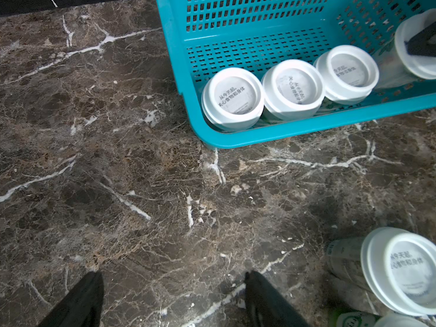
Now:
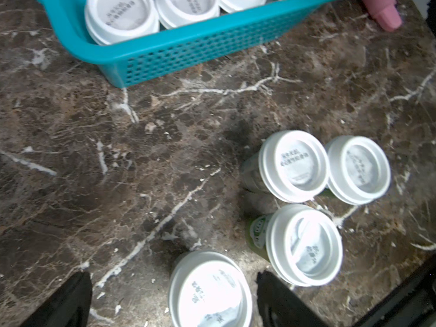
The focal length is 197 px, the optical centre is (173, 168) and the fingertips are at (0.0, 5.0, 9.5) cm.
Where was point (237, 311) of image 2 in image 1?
out of view
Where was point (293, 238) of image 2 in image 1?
out of view
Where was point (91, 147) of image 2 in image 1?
[181, 200]
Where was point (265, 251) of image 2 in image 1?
out of view
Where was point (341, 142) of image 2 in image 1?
out of view
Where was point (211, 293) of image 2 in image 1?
out of view
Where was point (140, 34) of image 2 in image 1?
[249, 119]
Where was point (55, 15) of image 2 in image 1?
[191, 106]
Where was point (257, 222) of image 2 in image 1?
[348, 319]
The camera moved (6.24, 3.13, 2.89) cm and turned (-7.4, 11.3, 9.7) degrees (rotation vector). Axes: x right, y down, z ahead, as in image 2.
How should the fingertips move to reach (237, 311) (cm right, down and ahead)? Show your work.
Match in image 1: out of view, so can't triangulate
Depth ≈ 16.3 cm
Right of the camera ≈ 5.3 cm
Down from the camera ≈ 11.1 cm
From the fingertips = (right, down, depth) − fingertips = (5.3, 11.1, 16.3) − (0.0, 5.0, 9.5) = (5.3, 6.1, 6.8) cm
Between the fingers? no
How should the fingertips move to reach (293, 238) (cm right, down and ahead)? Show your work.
Match in image 1: out of view, so can't triangulate
Depth ≈ 19.1 cm
Right of the camera ≈ 11.6 cm
Down from the camera ≈ 6.3 cm
From the fingertips = (right, down, depth) − fingertips = (11.6, 6.3, 19.1) − (0.0, 5.0, 9.5) = (11.6, 1.3, 9.6) cm
Between the fingers? no
